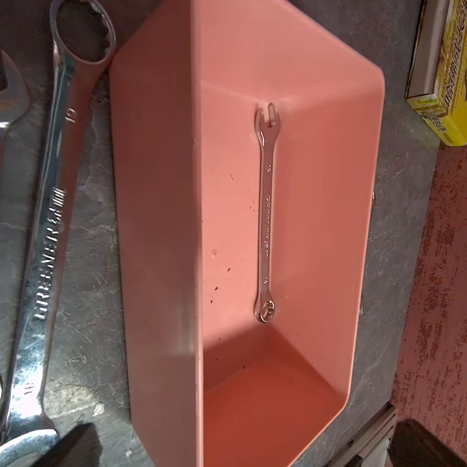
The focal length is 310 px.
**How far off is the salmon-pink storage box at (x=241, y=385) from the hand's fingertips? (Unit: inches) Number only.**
7.0

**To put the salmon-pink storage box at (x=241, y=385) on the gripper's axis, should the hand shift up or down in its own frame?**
down

